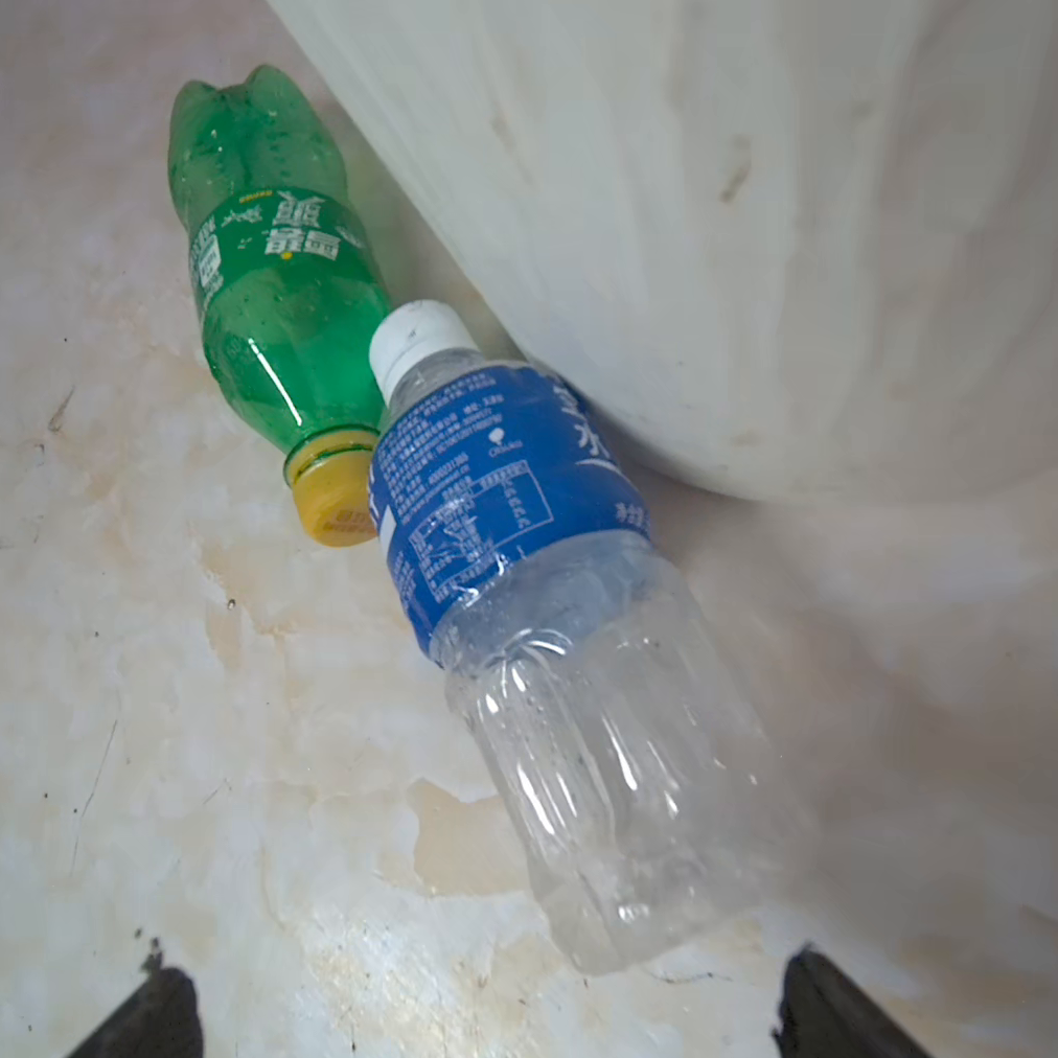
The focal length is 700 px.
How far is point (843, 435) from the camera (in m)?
0.139
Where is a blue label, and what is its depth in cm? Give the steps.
Position in the image: (499, 477)
Edge pixels: (383, 546), (597, 433)
Apparent size = √((597 - 383)² + (546 - 433)²) = 242 px
Real size ≈ 5.5 cm
Distance = focal length × real size / apparent size = 700 × 5.5 / 242 = 15.9 cm
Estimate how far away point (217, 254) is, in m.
0.205
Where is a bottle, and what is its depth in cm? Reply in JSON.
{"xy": [282, 272], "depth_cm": 19.9}
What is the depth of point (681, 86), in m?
0.071
